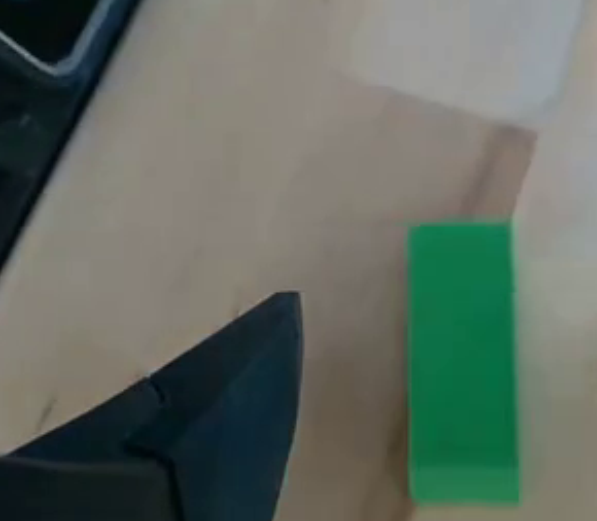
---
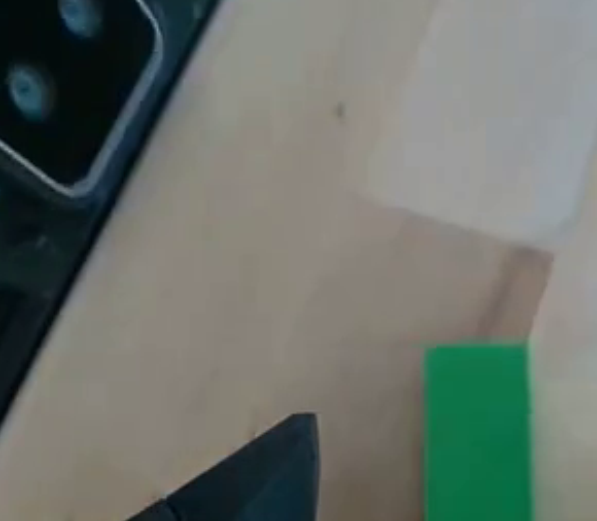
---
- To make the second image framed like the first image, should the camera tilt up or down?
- down
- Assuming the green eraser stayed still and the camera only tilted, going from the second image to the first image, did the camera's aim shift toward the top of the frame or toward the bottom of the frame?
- toward the bottom of the frame
